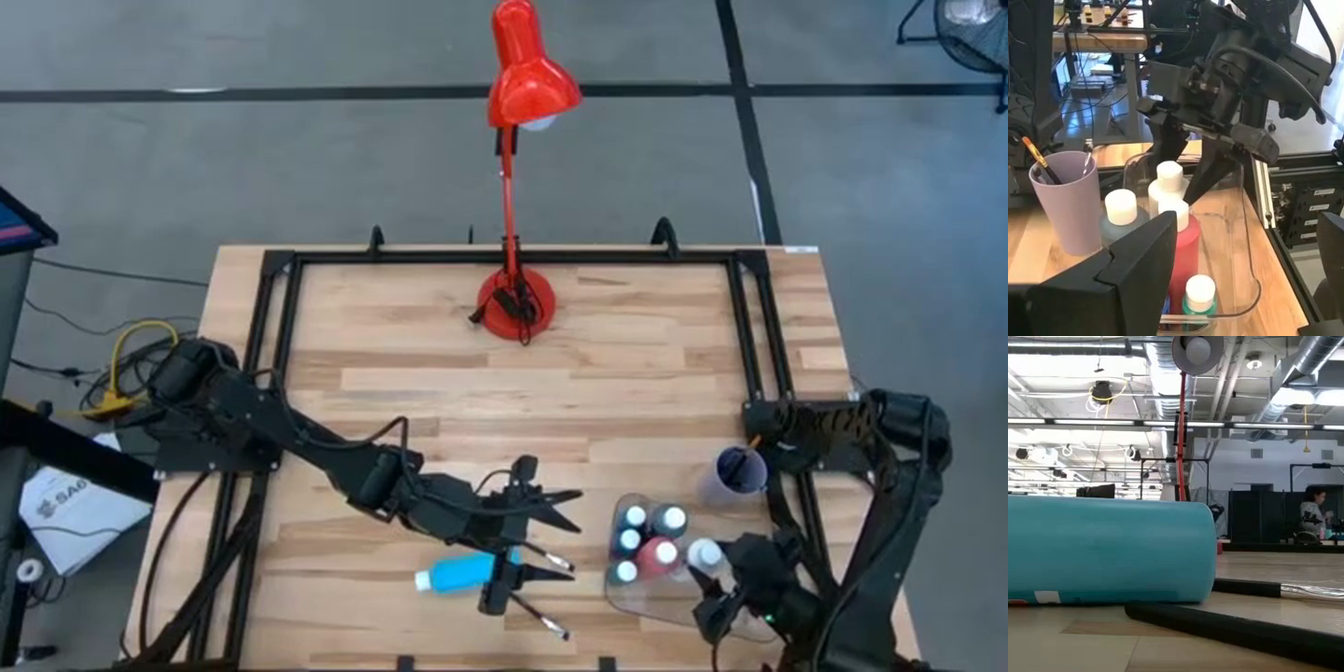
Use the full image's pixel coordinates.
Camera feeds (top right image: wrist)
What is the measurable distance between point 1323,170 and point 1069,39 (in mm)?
1454

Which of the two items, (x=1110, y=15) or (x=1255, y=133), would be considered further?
(x=1110, y=15)

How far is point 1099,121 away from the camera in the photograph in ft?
8.478

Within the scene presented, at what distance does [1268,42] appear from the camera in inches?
12.14

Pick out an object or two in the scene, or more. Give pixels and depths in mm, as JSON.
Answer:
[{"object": "lilac cup", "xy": [1069, 201], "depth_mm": 388}]

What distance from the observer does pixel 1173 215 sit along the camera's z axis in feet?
0.335

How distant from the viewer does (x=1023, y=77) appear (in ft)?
1.373

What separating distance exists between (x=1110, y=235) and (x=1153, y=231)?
0.212 metres

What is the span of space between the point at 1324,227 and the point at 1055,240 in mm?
451

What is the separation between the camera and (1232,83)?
1.031ft

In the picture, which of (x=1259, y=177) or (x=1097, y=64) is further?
(x=1097, y=64)

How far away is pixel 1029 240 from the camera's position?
1.563 ft

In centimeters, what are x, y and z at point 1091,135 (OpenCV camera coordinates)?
(-62.3, -24.2, 239.2)

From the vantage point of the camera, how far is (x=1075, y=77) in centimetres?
302.0

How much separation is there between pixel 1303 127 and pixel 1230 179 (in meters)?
2.372

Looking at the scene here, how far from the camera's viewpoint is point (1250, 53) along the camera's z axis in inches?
12.25

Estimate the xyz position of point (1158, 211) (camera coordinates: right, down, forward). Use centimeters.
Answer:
(-1.5, 4.1, 29.0)

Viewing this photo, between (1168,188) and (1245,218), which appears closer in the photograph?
(1168,188)
